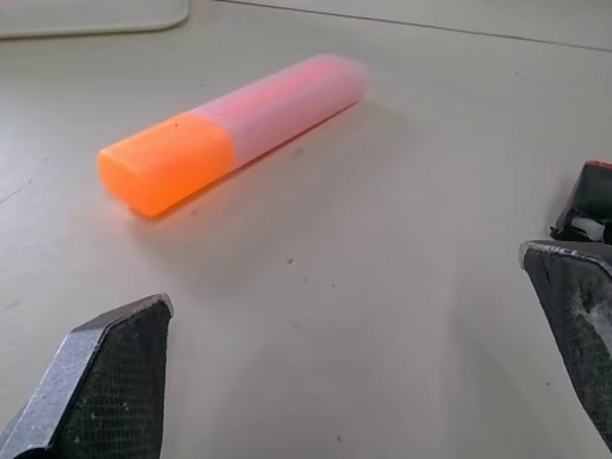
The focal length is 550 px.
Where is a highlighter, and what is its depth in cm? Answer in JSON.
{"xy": [161, 166], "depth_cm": 15.6}
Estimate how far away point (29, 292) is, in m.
0.14
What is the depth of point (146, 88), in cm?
20.9
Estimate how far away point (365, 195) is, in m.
0.17
